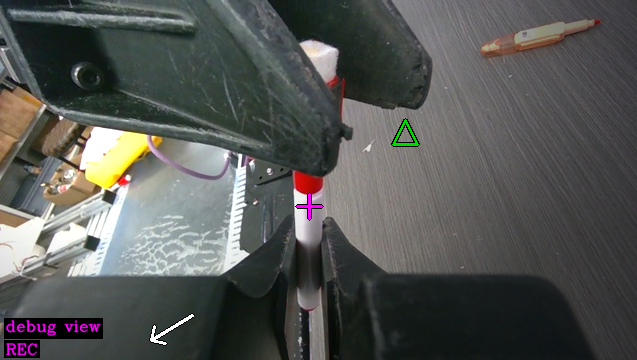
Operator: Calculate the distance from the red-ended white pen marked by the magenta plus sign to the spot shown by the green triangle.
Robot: Approx. 34.9cm
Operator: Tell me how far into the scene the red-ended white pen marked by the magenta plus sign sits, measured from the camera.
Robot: Approx. 10.4cm
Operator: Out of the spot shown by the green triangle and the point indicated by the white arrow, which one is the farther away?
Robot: The spot shown by the green triangle
